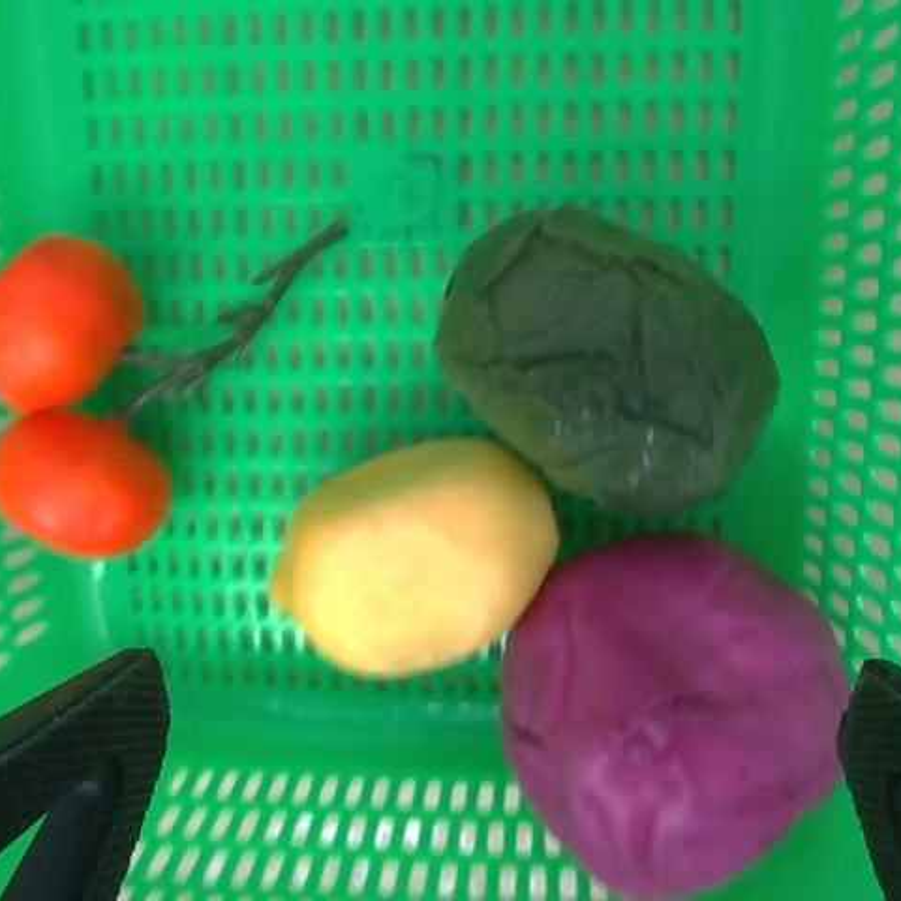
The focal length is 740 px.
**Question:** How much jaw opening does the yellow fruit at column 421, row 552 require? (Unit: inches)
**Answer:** 2.5 in

